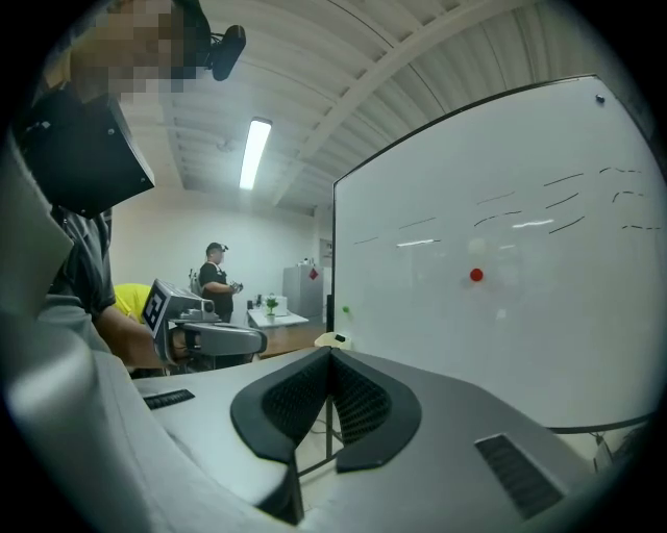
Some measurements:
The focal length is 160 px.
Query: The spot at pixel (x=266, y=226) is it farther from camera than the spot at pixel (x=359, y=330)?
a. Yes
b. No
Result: a
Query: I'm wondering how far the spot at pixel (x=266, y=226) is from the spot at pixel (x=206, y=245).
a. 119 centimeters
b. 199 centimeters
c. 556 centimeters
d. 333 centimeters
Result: a
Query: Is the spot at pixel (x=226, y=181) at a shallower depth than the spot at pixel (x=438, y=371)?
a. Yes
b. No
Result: b
